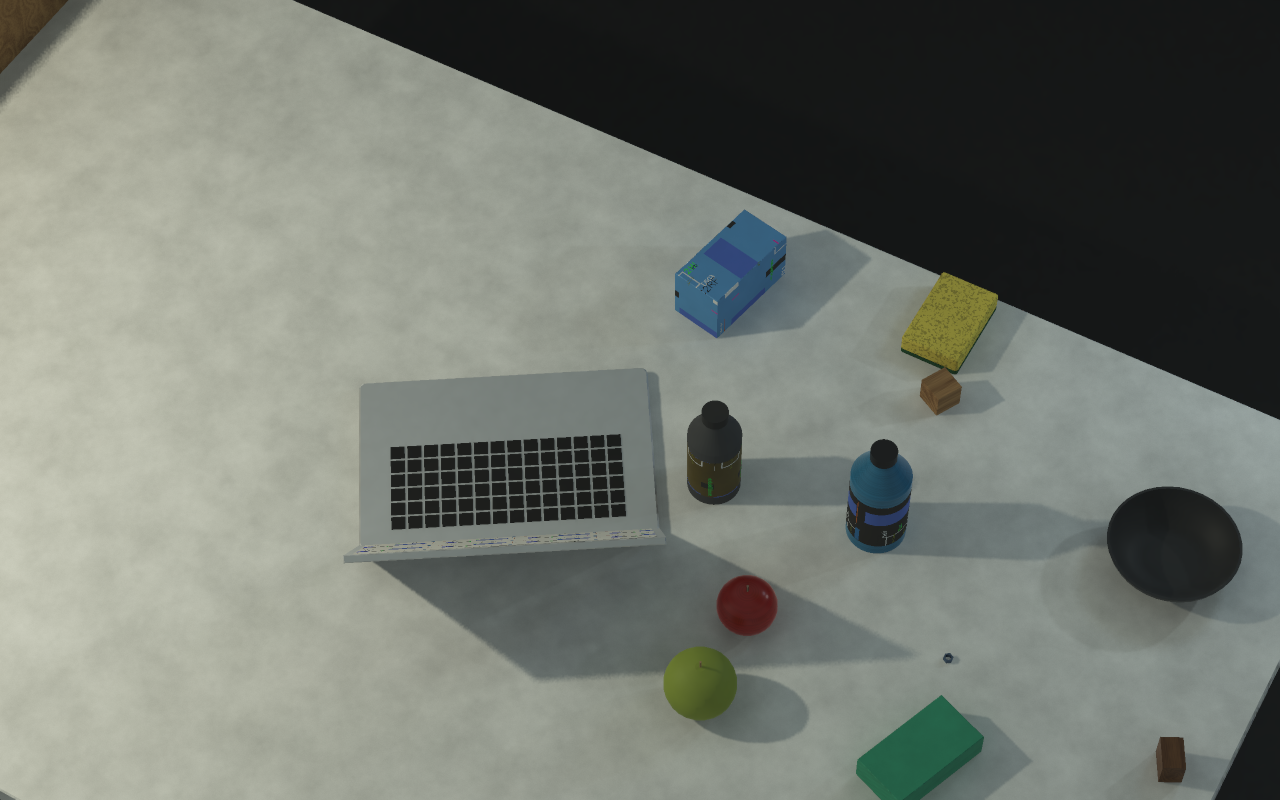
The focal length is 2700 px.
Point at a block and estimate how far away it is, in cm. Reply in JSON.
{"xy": [1170, 759], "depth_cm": 281.7}
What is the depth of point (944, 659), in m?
2.921
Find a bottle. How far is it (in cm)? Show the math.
Position in the image: (879, 498)
Edges: (849, 492), (909, 499)
Size in pixels = sqrt((909 - 849)**2 + (499 - 492)**2) = 60 px
True size ~ 6.5 cm
Distance = focal length * true size / size in pixels = 2700 * 6.5 / 60 = 292.5 cm
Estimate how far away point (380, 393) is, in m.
3.122
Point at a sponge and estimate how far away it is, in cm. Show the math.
Position in the image: (949, 323)
Edges: (921, 306), (976, 339)
Size in pixels = sqrt((976 - 921)**2 + (339 - 306)**2) = 64 px
True size ~ 7.6 cm
Distance = focal length * true size / size in pixels = 2700 * 7.6 / 64 = 320.6 cm
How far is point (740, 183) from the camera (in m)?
4.125
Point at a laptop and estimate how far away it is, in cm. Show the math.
Position in the image: (506, 465)
Edges: (359, 473), (653, 456)
Size in pixels = sqrt((653 - 359)**2 + (473 - 456)**2) = 294 px
True size ~ 33.5 cm
Distance = focal length * true size / size in pixels = 2700 * 33.5 / 294 = 307.7 cm
